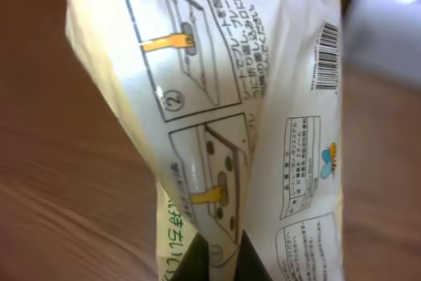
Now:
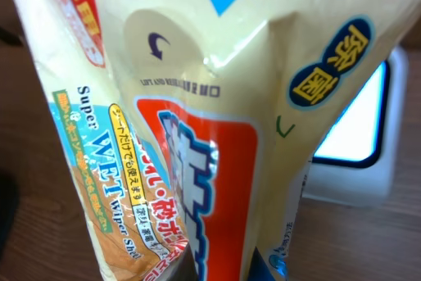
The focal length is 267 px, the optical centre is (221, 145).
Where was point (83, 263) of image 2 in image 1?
[46, 122]
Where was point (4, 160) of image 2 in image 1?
out of view
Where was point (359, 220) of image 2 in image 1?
[420, 108]
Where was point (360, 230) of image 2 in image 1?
[419, 118]
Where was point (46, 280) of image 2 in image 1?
out of view
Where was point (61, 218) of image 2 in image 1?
[14, 62]
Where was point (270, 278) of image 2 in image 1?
on the gripper
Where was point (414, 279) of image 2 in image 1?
out of view
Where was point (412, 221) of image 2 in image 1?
out of view
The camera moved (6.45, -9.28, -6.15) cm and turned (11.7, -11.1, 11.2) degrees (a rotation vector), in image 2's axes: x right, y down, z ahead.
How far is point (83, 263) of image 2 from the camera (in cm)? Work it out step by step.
Same point in image 1: (46, 122)
Lens distortion: small
Corrected for the turn = (46, 122) rotated by (-11.7, 11.1, -11.2) degrees = (114, 203)
Shift in y = 203 - 263 = -60 px
Pixels from centre = 203 - 145 = 58 px
Depth = (focal length * move down - pixels from centre * move ahead) / shift = (267 * (-9.28) - 58 * (-6.15)) / (-60) = (-2477.76 - (-356.7)) / (-60) = -2121.06 / (-60) = 35.4 cm
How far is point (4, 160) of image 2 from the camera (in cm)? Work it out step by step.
Same point in image 1: out of view, so can't triangulate
Estimated depth ~ 47.0 cm
